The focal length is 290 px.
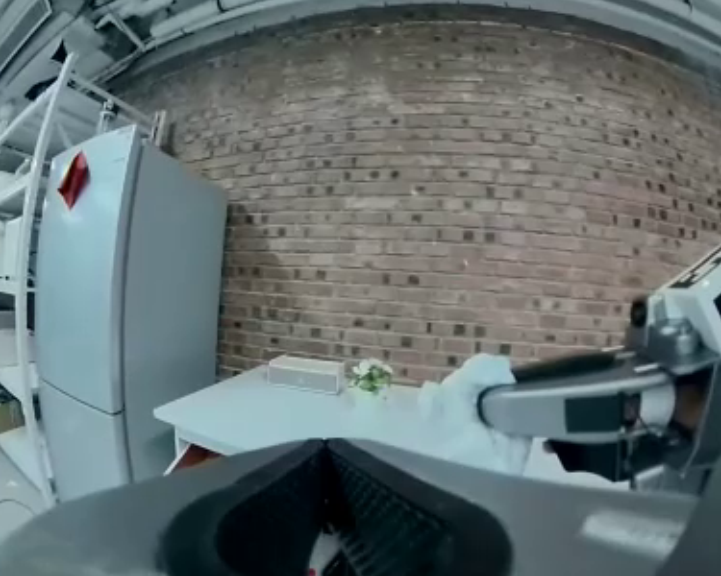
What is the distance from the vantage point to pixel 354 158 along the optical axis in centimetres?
110.7

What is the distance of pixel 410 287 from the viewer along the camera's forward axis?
1.066m

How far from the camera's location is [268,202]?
1.160m

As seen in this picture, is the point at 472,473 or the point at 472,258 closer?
the point at 472,473

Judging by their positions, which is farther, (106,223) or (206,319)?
(206,319)

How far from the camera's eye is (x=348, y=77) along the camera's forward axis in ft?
3.669

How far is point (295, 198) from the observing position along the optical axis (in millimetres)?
1141

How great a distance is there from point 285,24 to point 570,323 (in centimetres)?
191.2

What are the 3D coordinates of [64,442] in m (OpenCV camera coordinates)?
(-0.994, 0.544, 0.611)

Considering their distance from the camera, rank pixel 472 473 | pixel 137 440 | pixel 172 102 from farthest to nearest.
pixel 172 102, pixel 137 440, pixel 472 473

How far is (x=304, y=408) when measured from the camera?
2.499 ft

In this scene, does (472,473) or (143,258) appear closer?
(472,473)

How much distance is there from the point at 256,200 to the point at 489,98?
3.485 ft

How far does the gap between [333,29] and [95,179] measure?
127.2 cm

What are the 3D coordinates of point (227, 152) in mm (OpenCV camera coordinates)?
(-611, -650, 1201)

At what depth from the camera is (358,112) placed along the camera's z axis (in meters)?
1.107

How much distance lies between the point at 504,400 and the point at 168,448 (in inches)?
44.04

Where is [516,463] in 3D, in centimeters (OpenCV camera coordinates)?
(10.1, 10.9, 15.8)

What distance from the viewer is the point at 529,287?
0.998m

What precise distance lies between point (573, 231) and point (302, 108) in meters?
1.208

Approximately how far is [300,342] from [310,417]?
44.8cm

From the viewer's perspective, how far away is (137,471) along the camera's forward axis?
65.4 centimetres

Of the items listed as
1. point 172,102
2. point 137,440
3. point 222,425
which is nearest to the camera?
point 222,425
